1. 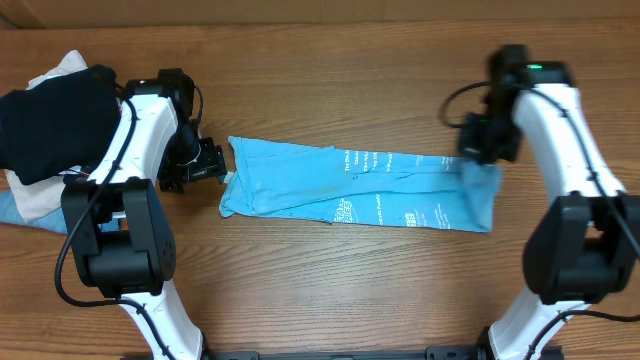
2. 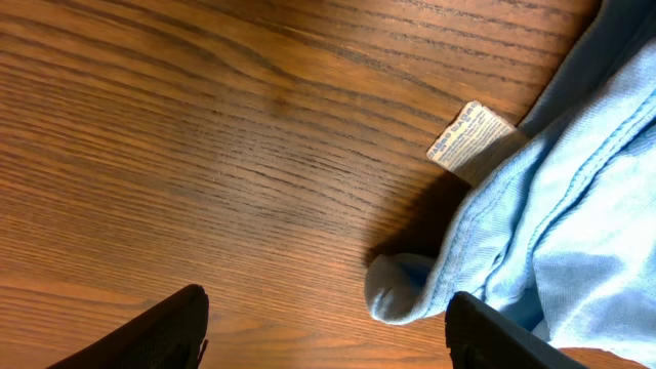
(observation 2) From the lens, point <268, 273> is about 17.3 centimetres away.
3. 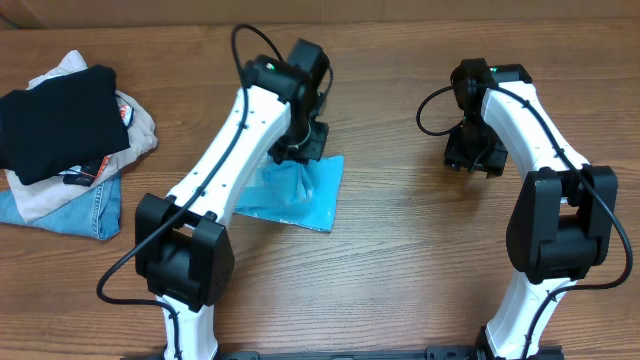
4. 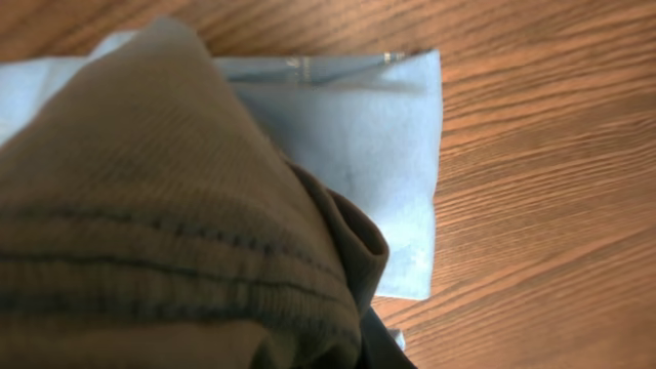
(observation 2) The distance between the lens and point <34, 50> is 11.2 centimetres.
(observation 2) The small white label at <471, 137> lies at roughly 12.5 centimetres from the camera.
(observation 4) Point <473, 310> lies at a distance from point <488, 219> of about 8.6 centimetres.
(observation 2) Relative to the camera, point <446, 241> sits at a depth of 13.4 centimetres.
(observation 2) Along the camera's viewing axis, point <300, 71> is 11.3 centimetres out.
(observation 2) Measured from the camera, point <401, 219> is 14.9 centimetres away.
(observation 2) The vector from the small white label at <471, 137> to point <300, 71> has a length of 6.7 centimetres.
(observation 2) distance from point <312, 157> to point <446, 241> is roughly 6.4 centimetres
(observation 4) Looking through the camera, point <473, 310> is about 27.5 centimetres away.
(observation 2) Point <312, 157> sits 13.2 centimetres from the camera.
